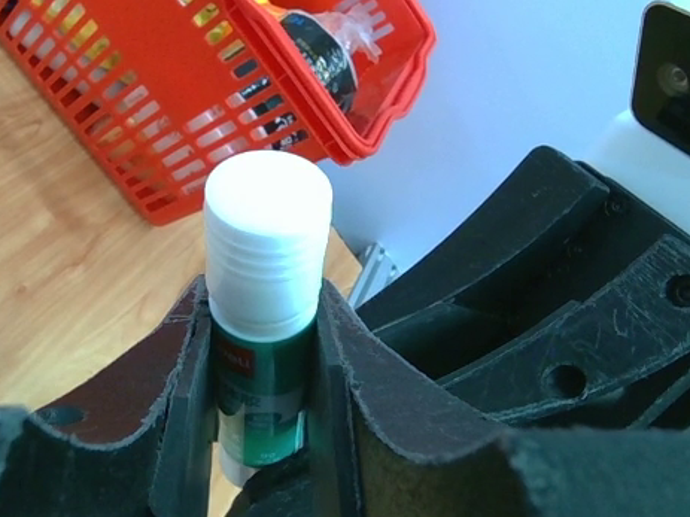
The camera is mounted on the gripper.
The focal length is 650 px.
In 3D, how far are the fingertips from the glue stick near (268,189)? Answer in a sentence.
=> I'd put it at 0.055 m.
